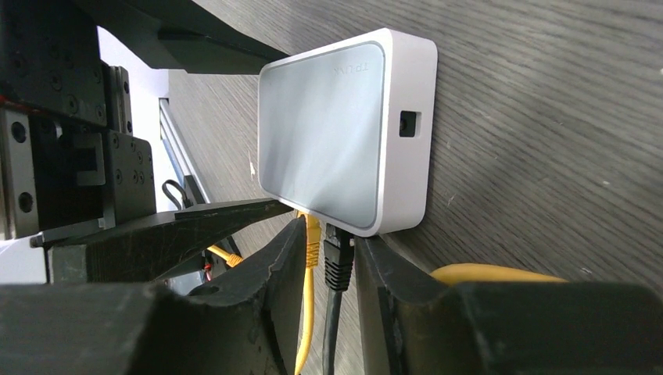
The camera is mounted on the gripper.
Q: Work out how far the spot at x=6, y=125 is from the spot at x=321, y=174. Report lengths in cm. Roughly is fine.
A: 10 cm
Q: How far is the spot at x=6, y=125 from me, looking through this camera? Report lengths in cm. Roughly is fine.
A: 9 cm
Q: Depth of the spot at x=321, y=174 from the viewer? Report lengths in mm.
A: 134 mm
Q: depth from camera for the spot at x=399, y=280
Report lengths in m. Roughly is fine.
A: 0.08 m
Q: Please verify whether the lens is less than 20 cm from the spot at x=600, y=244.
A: yes
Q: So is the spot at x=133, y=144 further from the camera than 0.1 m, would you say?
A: yes
